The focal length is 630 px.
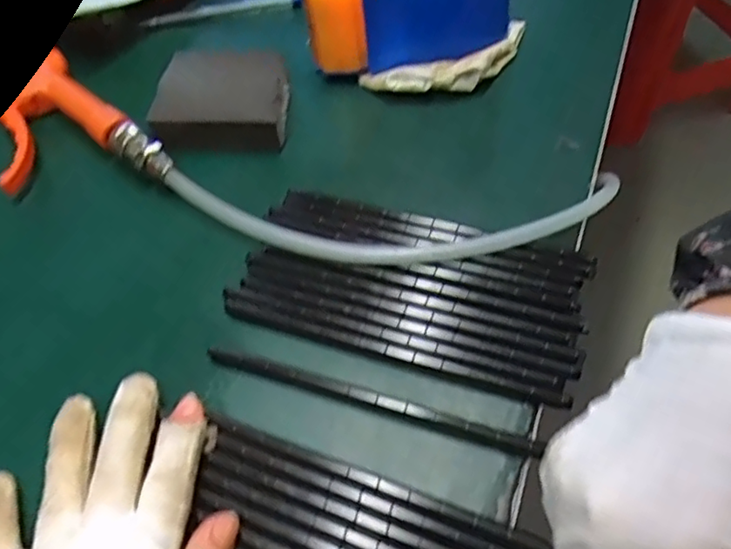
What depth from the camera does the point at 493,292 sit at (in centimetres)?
31.8

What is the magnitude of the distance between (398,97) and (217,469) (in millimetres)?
260

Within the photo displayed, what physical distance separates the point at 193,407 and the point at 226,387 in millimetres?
26

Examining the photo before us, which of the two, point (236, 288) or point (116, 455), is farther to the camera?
point (236, 288)

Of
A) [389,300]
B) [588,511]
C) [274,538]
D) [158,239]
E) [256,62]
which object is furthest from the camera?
[256,62]

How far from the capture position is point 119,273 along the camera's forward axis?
0.356 m

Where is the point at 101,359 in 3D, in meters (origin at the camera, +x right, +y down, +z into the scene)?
(-0.137, 0.044, 0.325)

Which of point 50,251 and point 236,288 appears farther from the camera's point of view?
point 50,251

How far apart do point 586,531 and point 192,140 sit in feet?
1.014

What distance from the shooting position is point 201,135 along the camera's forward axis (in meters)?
0.387

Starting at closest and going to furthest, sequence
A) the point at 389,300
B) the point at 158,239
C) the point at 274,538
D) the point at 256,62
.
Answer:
the point at 274,538 → the point at 389,300 → the point at 158,239 → the point at 256,62

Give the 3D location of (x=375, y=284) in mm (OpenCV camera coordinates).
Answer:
(5, 5, 324)

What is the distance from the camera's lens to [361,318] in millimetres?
312

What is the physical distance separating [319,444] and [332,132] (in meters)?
0.211

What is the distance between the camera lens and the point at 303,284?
12.91 inches

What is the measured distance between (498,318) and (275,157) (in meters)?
0.177

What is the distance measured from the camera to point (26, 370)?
32.6 centimetres

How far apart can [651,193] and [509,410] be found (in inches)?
50.03

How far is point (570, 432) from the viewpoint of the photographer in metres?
0.221

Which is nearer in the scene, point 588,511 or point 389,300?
point 588,511

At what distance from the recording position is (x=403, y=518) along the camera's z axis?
10.08 inches

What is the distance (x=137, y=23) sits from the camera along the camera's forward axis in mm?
484

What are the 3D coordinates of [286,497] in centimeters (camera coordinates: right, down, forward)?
(-3.3, 9.4, 26.4)
